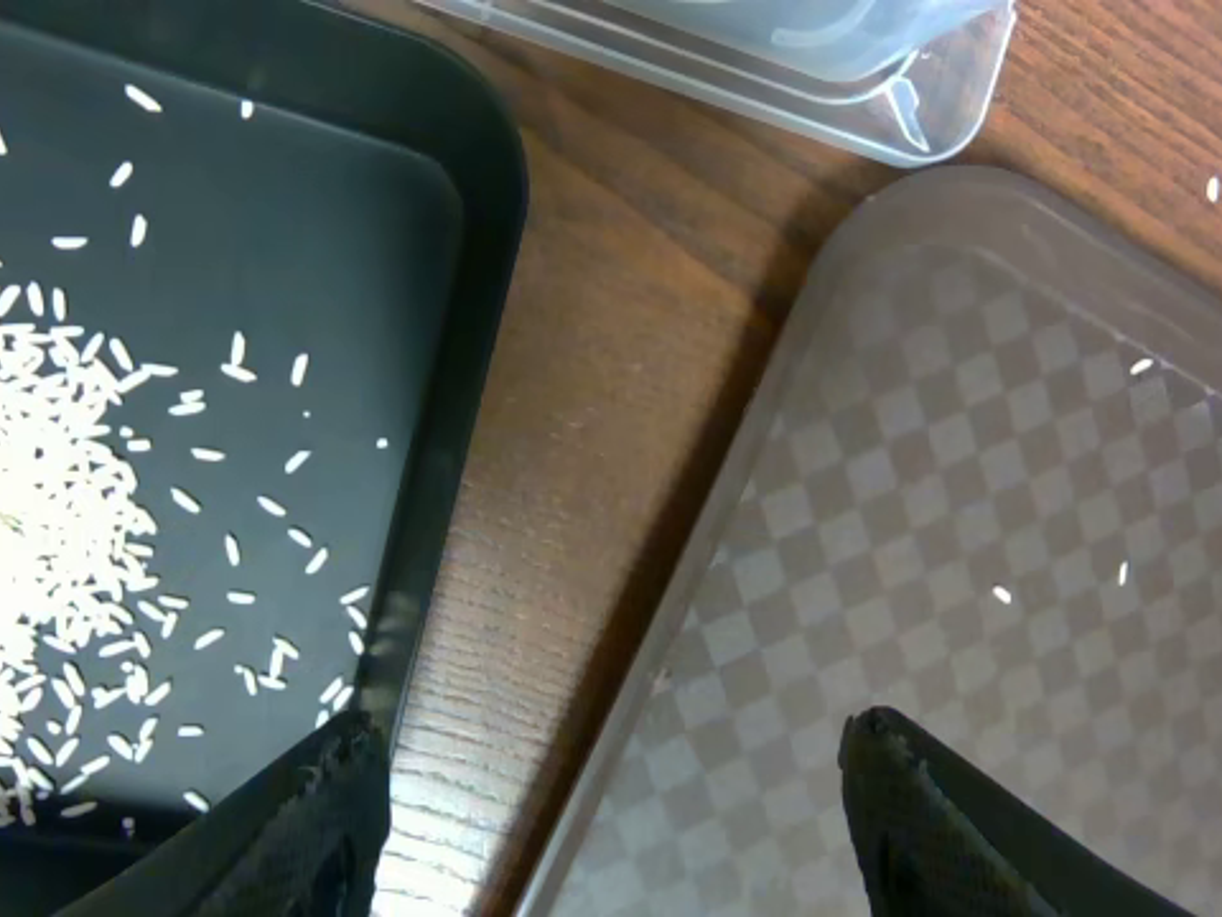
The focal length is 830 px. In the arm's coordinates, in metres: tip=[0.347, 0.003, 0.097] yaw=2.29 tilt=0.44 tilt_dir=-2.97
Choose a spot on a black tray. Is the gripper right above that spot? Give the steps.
Black tray: pixel (334, 207)
Where the gripper would land: (500, 560)
Offset right in the image ≈ -0.036 m
Offset up in the image ≈ 0.080 m
Image right, in the arm's axes = (cos(yaw), sin(yaw)) = (cos(2.29), sin(2.29)) = (-0.659, 0.752)
Image up, in the arm's axes = (-sin(yaw), cos(yaw)) = (-0.752, -0.659)
Move = offset right × image right + offset up × image up = -0.036 × (-0.659, 0.752) + 0.080 × (-0.752, -0.659) = (-0.036, -0.080) m
Target = tip + move = (0.347, 0.003) + (-0.036, -0.080) = (0.311, -0.077) m
Length of the move = √((-0.036)² + (-0.080)²) = 0.088 m
Lined up (within 0.02 m)? 0.088 ≥ 0.02, so no
